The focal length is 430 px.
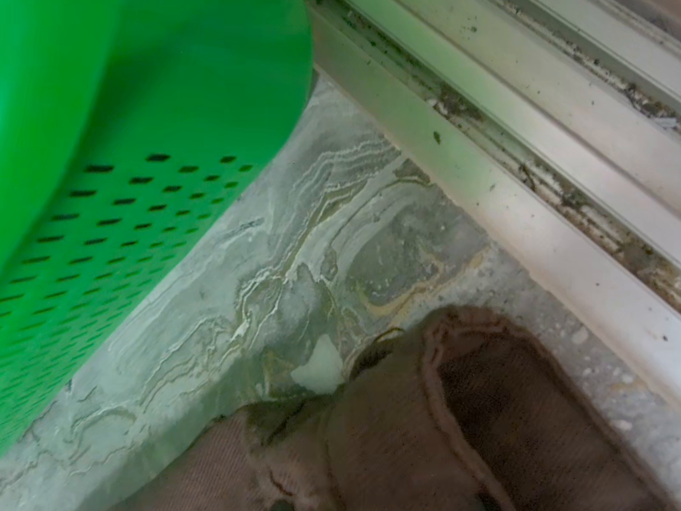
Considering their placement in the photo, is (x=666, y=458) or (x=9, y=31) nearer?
(x=9, y=31)

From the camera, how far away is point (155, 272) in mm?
162

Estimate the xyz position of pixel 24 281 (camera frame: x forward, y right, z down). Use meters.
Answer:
(0.107, -0.073, 0.006)

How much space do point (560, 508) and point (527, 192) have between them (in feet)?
0.271

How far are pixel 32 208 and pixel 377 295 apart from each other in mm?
88

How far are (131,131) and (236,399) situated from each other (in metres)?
0.107

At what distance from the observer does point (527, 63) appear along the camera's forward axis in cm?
15.5

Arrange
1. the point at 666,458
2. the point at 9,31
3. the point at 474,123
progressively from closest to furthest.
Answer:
1. the point at 9,31
2. the point at 666,458
3. the point at 474,123

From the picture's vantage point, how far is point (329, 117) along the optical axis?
0.470 ft

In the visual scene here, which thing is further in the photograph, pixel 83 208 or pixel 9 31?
pixel 83 208

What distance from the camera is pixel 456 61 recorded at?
14.1 centimetres

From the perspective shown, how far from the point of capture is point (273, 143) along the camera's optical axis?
13.9 cm

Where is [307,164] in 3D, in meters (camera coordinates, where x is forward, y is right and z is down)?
(0.148, -0.011, -0.028)

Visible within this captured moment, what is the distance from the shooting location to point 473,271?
119 millimetres

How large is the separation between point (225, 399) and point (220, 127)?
0.333 feet

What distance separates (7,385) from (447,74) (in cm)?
17.7

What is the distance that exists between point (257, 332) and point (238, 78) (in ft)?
0.276

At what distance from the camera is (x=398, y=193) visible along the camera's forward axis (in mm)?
131

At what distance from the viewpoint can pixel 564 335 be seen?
0.107 m

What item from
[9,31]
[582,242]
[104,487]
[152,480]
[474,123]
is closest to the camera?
[9,31]

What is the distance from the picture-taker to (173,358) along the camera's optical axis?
18.4 cm

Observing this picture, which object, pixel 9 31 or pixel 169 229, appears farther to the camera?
pixel 169 229

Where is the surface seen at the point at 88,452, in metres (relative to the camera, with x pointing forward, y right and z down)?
(0.216, -0.121, 0.090)
